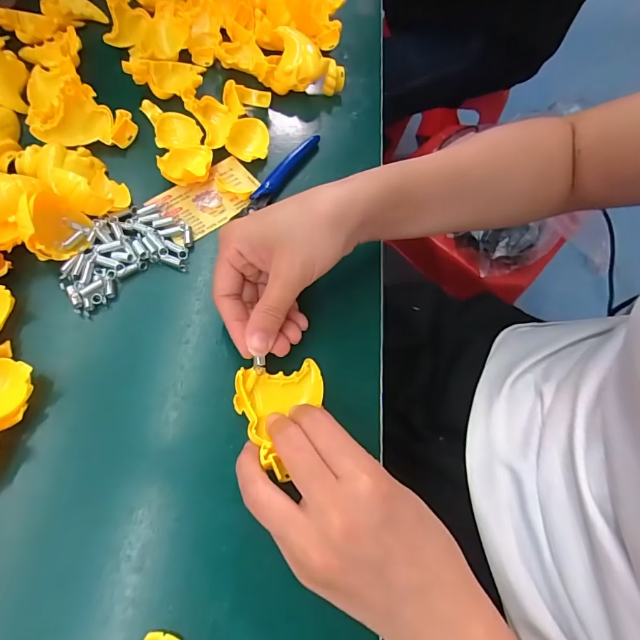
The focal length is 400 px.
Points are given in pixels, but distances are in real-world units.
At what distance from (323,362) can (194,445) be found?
9.7 centimetres

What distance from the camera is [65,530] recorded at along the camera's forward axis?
0.218m

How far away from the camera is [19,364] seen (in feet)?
0.744

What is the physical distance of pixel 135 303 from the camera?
275 mm

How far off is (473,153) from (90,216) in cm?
28.1

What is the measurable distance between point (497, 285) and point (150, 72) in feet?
1.808

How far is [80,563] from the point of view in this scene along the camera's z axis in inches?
8.39

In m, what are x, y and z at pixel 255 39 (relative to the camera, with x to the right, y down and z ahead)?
(-0.066, -0.284, 0.375)

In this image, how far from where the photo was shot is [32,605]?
0.669ft

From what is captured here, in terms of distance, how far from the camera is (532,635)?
27.7 centimetres

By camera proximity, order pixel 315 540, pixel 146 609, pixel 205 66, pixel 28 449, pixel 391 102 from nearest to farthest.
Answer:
pixel 315 540, pixel 146 609, pixel 28 449, pixel 205 66, pixel 391 102

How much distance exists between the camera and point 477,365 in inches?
14.50

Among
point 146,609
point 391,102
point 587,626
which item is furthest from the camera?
point 391,102

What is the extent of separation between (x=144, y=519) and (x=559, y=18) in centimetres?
97.1

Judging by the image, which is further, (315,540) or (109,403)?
(109,403)

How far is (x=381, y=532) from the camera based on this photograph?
7.47 inches

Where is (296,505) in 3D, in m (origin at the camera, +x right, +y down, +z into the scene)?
(-0.013, 0.088, 0.203)

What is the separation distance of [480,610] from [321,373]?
0.452 feet

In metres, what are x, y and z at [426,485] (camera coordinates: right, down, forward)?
(0.079, 0.125, 0.333)

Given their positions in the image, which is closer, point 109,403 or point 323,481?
point 323,481

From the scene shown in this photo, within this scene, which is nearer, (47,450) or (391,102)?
(47,450)

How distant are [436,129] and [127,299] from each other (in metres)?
1.338

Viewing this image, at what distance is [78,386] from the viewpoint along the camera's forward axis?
24.8 centimetres
